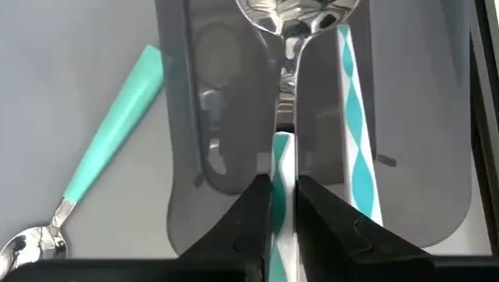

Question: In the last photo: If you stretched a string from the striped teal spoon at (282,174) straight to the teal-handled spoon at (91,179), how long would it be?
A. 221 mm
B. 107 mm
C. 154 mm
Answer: C.

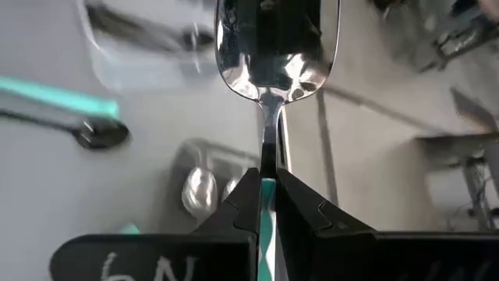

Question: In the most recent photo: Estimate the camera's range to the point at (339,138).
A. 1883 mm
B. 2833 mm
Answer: A.

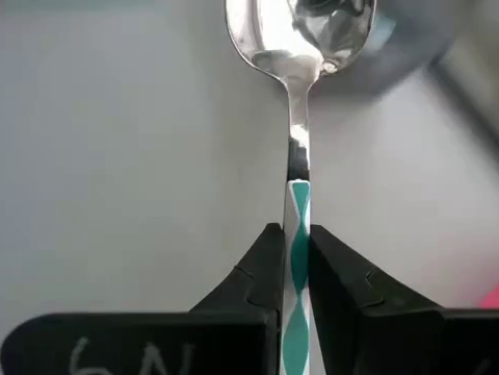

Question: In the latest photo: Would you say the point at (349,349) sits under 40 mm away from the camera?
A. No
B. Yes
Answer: A.

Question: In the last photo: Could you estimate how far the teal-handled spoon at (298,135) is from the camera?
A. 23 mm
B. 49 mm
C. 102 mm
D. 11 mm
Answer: C.

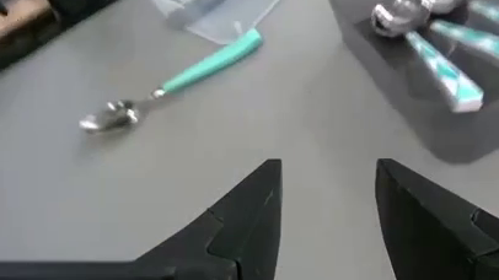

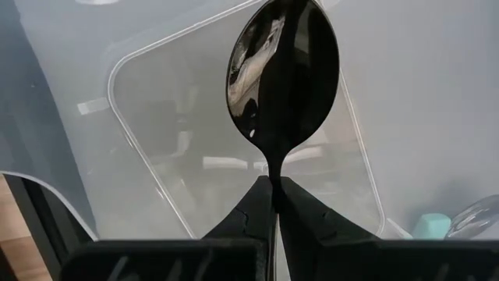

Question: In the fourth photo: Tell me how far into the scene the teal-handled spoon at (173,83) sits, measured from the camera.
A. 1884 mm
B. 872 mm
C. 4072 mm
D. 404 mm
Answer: D.

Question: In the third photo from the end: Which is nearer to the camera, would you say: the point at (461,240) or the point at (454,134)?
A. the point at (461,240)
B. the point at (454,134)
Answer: A.

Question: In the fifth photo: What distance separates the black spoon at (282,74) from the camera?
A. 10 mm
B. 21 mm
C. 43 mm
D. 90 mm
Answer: D.

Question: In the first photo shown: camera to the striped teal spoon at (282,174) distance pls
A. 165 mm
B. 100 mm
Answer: B.

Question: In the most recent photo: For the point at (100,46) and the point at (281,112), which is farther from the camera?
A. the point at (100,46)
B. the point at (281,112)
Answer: A.

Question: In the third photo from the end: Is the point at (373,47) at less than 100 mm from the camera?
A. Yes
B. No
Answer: B.

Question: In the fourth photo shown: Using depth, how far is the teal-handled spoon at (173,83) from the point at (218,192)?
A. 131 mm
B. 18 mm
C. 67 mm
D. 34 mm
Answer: A.

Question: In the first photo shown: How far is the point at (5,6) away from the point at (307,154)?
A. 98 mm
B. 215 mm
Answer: B.

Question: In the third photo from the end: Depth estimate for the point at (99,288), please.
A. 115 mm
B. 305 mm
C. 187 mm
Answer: C.

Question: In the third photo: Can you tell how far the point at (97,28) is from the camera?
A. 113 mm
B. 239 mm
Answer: B.

